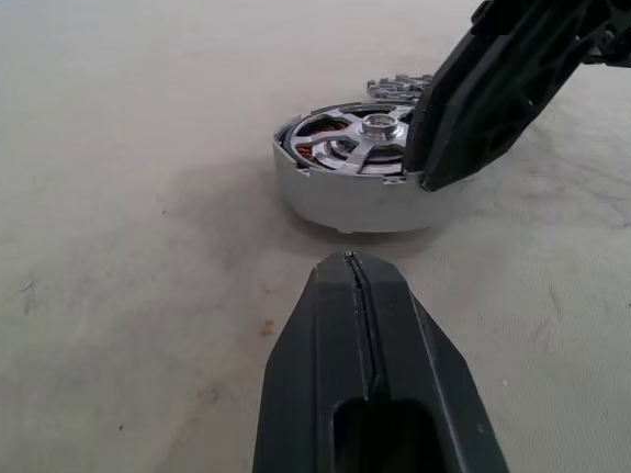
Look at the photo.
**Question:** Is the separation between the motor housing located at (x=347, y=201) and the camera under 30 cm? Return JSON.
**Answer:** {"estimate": true}

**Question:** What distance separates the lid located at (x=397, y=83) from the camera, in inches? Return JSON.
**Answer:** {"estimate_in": 10.4}

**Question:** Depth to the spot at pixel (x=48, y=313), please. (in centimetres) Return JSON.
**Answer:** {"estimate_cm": 15.3}

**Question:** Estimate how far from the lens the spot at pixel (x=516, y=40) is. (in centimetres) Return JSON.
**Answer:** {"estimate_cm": 12.7}

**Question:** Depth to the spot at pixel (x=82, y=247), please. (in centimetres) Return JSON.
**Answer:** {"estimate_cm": 18.0}

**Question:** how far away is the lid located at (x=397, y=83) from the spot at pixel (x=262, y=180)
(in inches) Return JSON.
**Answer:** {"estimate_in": 4.3}

